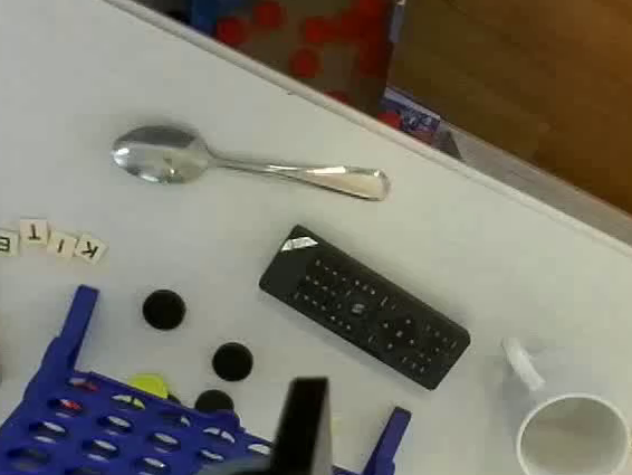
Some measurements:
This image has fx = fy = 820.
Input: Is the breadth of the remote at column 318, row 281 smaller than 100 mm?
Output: Yes.
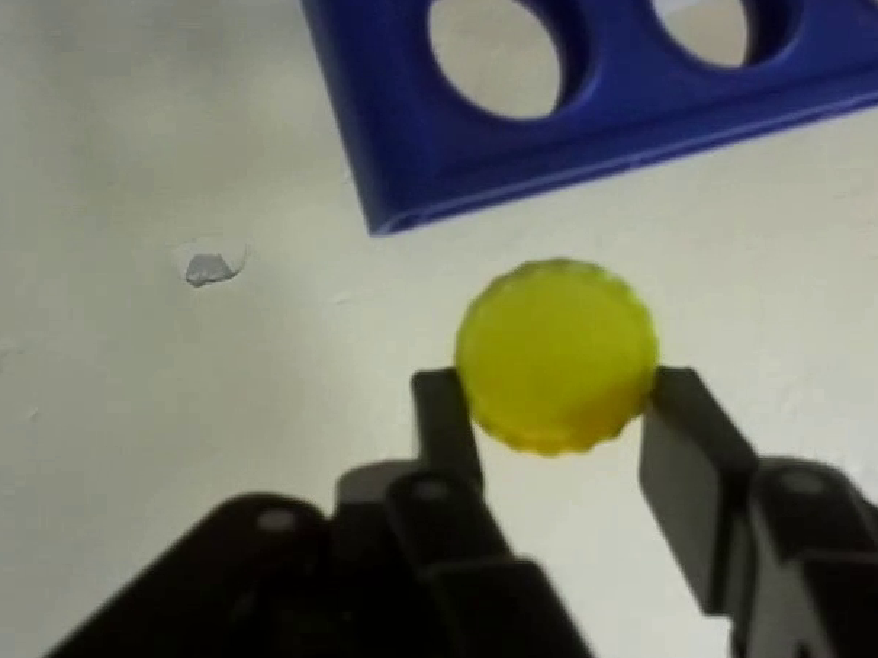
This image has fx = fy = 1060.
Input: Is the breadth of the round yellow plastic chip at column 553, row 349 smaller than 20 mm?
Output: No.
